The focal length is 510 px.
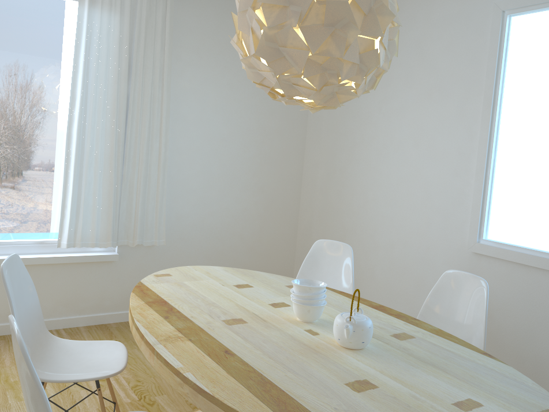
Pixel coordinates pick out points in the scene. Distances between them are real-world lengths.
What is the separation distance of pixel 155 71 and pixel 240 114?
2.75 feet

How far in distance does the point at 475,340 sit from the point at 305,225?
2.47 meters

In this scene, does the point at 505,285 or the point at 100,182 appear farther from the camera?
the point at 100,182

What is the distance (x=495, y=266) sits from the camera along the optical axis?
317 cm

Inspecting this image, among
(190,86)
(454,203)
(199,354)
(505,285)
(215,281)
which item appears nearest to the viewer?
(199,354)

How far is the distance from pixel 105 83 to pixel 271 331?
8.03ft

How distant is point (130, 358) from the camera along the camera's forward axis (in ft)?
11.1

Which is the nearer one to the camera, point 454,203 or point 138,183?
point 454,203

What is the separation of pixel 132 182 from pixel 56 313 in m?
1.08

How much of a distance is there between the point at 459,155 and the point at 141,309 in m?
2.31

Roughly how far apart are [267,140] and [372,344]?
287 cm

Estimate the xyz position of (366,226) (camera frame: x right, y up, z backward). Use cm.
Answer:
(74, -16, -412)

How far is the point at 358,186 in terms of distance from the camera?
13.7 ft

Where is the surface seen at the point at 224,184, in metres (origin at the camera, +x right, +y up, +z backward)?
(-0.43, 0.19, -4.38)

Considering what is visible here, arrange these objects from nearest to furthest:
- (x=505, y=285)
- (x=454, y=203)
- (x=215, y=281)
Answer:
(x=215, y=281) < (x=505, y=285) < (x=454, y=203)

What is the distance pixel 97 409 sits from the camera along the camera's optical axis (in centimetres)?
273

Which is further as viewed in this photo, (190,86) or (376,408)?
(190,86)

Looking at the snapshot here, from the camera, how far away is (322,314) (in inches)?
89.4

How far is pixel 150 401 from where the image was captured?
286 cm

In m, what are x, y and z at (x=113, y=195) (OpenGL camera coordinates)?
(-1.17, 0.08, -3.73)

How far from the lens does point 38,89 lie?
11.7ft

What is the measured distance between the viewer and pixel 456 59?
134 inches

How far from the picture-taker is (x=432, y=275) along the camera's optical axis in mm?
3573
